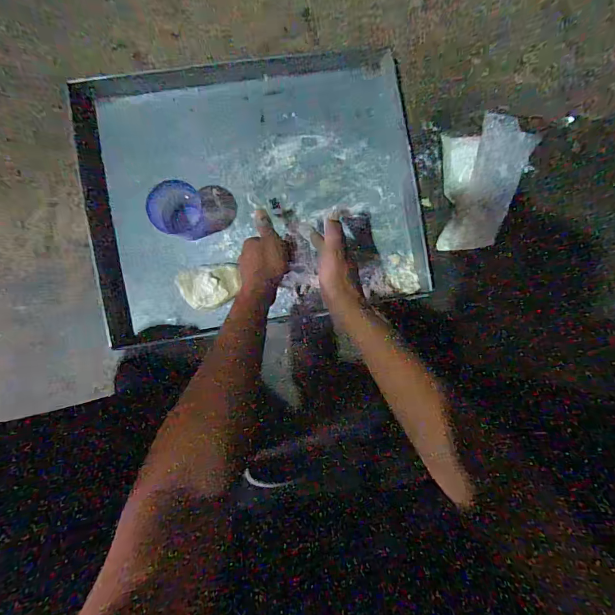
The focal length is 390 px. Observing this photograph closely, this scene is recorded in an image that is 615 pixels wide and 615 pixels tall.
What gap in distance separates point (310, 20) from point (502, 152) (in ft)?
1.251

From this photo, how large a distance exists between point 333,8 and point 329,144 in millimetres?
206

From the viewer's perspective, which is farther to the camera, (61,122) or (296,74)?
(296,74)

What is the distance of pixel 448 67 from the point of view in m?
0.619

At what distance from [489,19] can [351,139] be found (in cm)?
25.1

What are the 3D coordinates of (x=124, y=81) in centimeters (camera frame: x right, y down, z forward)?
(-28.4, -35.1, 60.7)

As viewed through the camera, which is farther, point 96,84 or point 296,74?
point 296,74

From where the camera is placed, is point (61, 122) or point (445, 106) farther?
point (445, 106)

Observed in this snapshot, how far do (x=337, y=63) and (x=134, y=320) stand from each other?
21.17 inches

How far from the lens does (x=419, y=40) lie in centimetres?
61.8

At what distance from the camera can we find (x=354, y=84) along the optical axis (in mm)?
659

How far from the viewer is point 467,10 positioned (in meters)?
0.576

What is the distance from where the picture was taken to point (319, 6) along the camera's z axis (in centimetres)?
62.2

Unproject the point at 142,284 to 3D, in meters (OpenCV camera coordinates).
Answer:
(-0.257, -0.036, 0.612)

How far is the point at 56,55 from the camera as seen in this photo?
1.789 feet

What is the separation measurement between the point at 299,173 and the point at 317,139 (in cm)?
6.7

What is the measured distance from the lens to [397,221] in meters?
0.644

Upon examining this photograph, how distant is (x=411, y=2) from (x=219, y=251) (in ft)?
1.582

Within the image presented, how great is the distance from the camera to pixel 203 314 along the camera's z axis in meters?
0.609

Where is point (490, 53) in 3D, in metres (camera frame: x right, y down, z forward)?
(0.274, -0.380, 0.586)

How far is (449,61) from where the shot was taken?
616 millimetres
